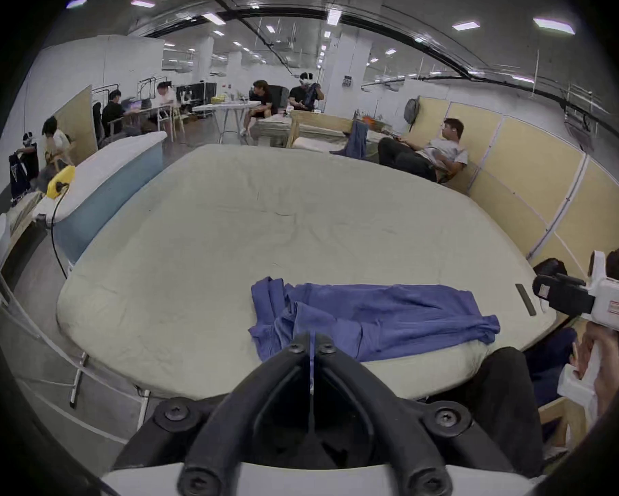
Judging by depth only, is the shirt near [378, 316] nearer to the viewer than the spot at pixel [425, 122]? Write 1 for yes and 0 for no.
1

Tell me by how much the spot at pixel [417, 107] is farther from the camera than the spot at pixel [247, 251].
188.1 cm

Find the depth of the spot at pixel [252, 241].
44.9 cm

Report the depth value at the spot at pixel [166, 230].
42.4 cm

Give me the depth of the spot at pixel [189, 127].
365.3 cm

